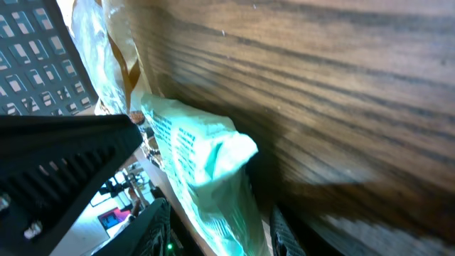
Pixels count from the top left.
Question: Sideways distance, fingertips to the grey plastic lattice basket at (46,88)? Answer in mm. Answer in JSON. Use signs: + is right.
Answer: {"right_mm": -284}

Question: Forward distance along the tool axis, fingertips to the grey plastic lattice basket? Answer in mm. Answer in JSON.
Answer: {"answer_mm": 278}

